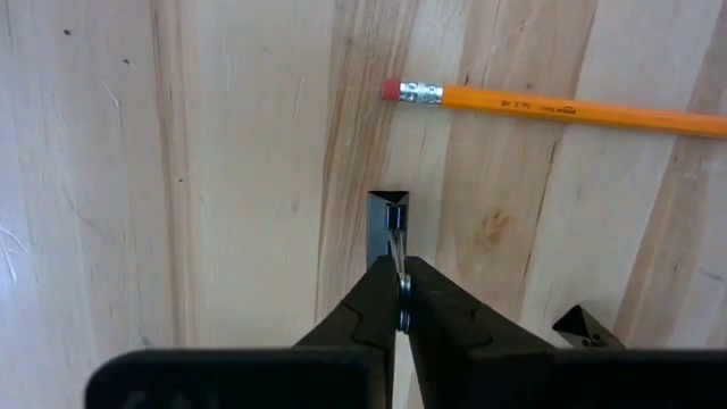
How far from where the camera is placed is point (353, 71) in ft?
0.372

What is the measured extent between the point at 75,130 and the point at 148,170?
0.98 inches

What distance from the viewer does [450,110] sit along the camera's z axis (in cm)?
11.8

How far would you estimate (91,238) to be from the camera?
12.8cm

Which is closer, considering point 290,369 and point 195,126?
point 290,369

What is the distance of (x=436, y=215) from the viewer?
0.129m

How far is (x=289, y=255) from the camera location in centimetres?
13.1

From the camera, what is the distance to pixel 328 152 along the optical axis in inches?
4.76

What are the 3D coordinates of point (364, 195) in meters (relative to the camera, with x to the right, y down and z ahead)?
(-0.001, -0.004, 0.125)

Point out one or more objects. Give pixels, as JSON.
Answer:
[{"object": "small dark binder clip", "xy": [390, 218]}]

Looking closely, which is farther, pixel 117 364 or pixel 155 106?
pixel 155 106

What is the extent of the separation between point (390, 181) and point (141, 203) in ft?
0.280

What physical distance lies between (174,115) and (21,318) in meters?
0.102

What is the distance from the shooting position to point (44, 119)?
11.6 centimetres

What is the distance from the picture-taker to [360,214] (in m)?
0.127

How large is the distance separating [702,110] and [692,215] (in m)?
0.037

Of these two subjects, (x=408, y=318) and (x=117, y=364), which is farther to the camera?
(x=408, y=318)

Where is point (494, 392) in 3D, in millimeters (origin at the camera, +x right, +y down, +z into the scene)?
(17, 24, 48)
